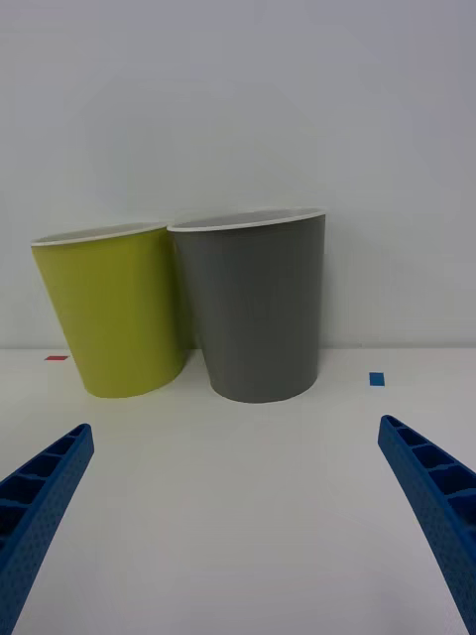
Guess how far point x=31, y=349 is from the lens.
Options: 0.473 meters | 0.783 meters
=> 0.783 meters
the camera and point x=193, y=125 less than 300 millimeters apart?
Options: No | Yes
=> No
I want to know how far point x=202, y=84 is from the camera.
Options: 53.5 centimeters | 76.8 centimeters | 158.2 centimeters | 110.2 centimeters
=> 53.5 centimeters
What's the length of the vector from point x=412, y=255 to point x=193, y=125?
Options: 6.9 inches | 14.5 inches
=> 14.5 inches
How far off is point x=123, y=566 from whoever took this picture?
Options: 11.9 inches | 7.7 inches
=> 11.9 inches
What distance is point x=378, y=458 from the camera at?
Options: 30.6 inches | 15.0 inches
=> 15.0 inches
